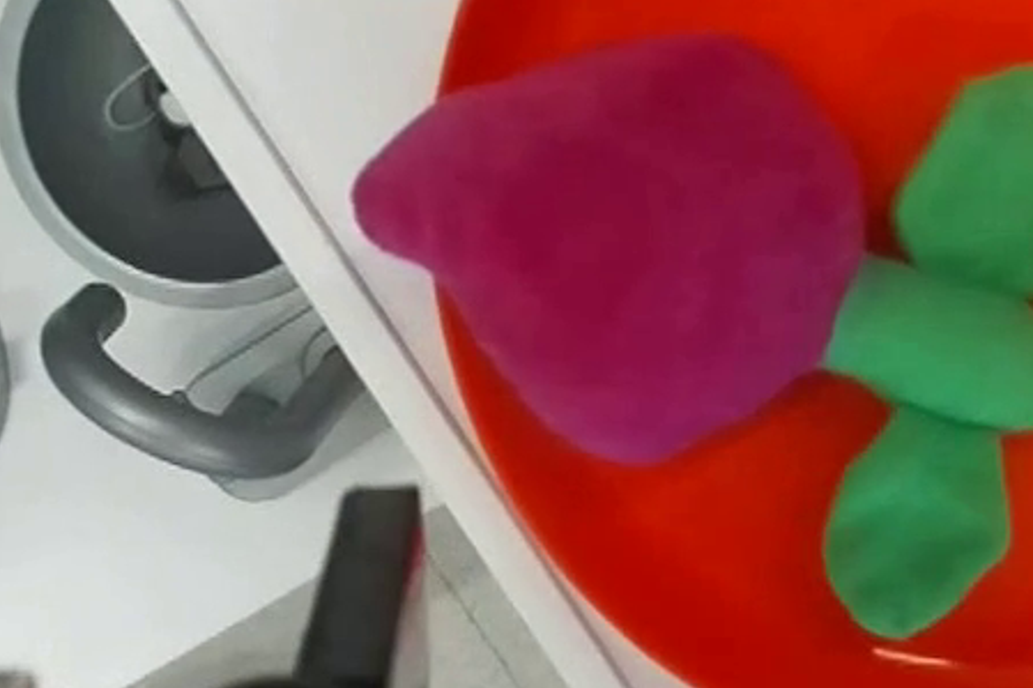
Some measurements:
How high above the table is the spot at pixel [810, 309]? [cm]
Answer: 3.0 centimeters
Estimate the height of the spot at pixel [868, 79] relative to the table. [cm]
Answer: 0.0 centimeters
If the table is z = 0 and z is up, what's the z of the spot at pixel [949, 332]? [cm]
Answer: 2.1 centimeters
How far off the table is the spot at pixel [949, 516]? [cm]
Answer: 2.1 centimeters
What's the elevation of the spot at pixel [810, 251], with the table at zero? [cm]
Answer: 3.1 centimeters
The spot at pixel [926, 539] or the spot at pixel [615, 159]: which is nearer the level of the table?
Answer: the spot at pixel [926, 539]
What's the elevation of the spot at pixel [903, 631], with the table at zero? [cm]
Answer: 1.9 centimeters
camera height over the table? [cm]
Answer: 27.4 centimeters
